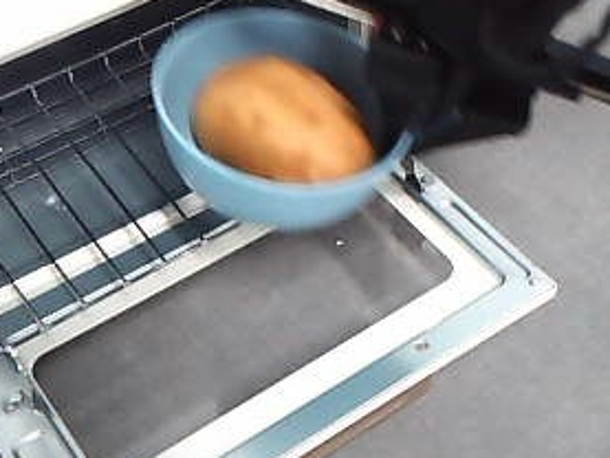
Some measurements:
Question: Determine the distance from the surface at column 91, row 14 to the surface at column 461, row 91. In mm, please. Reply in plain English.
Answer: Around 162 mm, point to point.

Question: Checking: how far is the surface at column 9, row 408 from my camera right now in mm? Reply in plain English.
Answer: Approximately 496 mm.

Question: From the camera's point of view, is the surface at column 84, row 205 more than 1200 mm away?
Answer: no

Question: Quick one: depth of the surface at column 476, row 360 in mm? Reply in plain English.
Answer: It's about 563 mm away.

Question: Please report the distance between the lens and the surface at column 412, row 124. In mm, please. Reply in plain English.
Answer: Looks like 463 mm.

